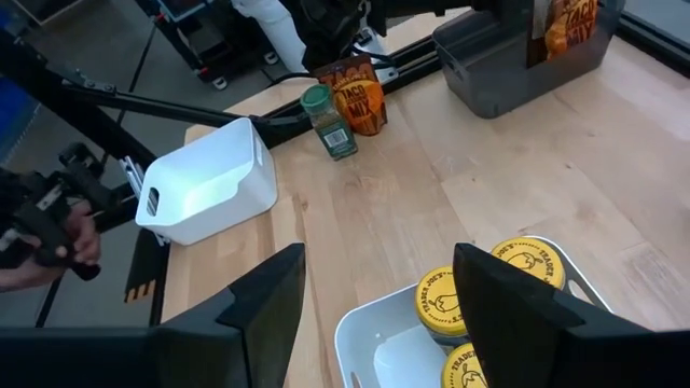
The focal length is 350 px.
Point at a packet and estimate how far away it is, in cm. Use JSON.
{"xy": [348, 74], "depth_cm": 46.8}
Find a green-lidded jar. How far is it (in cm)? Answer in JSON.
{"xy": [331, 127], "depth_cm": 47.8}
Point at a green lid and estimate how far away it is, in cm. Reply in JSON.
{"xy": [315, 100], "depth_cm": 45.0}
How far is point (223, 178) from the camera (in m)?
0.596
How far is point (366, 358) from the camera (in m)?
0.325
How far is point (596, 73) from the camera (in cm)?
44.6
